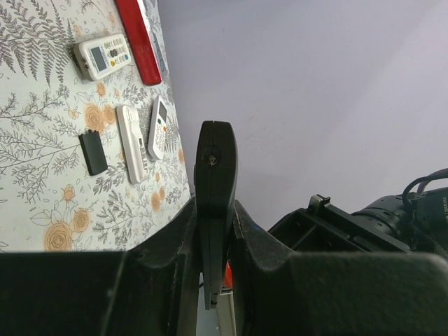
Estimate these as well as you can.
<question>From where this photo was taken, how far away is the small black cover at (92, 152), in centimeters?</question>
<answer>About 36.7 cm</answer>
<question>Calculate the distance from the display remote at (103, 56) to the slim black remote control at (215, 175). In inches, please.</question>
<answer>About 14.9 in</answer>
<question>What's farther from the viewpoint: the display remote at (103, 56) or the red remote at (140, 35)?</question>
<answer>The red remote</answer>
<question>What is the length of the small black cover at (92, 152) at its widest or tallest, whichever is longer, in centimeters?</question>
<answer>About 6.0 cm</answer>
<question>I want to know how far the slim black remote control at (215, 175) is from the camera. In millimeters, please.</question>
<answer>About 85 mm</answer>
